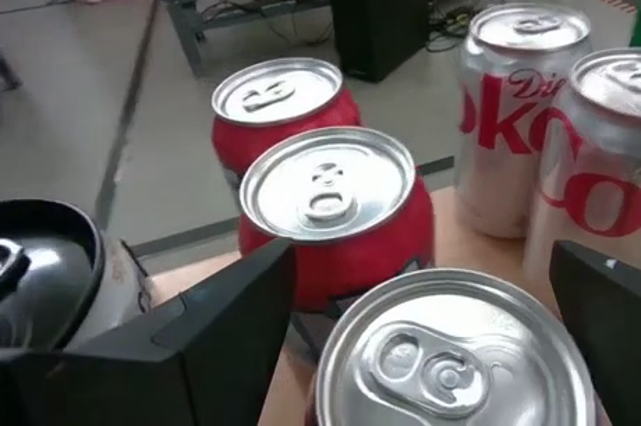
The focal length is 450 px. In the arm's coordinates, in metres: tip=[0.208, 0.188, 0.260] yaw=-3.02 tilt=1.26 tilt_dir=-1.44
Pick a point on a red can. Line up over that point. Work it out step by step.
Red can: at (452, 351)
Where the gripper would land: (424, 260)
Offset right in the image ≈ 0.004 m
Offset up in the image ≈ -0.023 m
Image right, in the arm's axes = (cos(yaw), sin(yaw)) = (cos(-3.02), sin(-3.02)) = (-0.993, -0.121)
Image up, in the arm's axes = (-sin(yaw), cos(yaw)) = (0.121, -0.993)
Move = offset right × image right + offset up × image up = 0.004 × (-0.993, -0.121) + (-0.023) × (0.121, -0.993) = (-0.007, 0.022) m
Goal = tip + move = (0.208, 0.188) + (-0.007, 0.022) = (0.201, 0.210) m
Length of the move = √((-0.007)² + 0.022²) = 0.023 m
Lined up already (within 0.02 m)? 0.023 ≥ 0.02, so no
